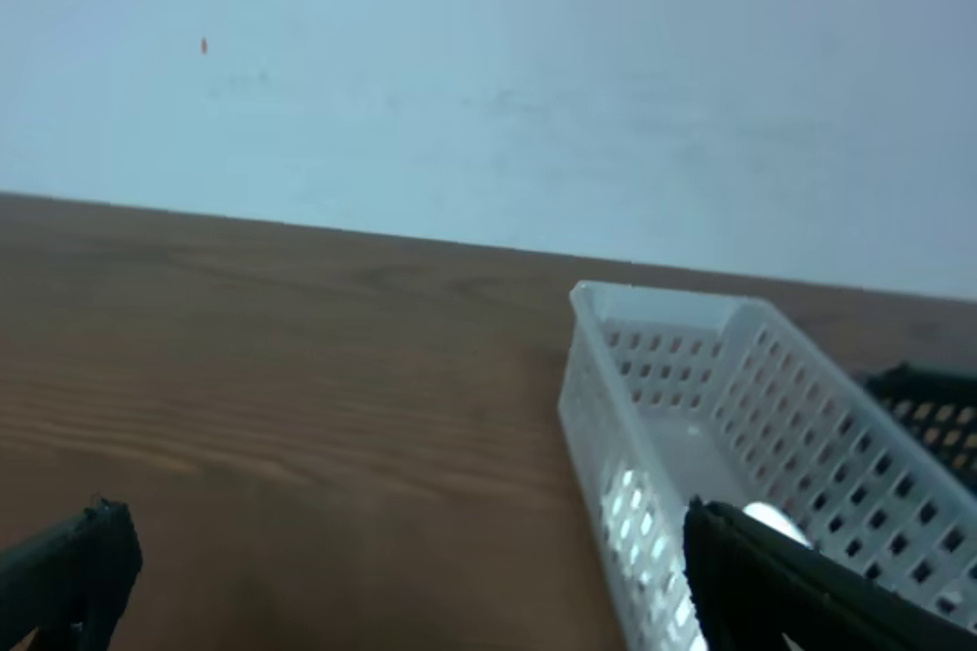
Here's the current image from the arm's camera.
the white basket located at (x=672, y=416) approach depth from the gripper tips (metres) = 0.26
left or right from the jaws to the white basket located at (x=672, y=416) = right
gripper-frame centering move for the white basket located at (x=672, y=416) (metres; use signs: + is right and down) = (0.18, 0.16)
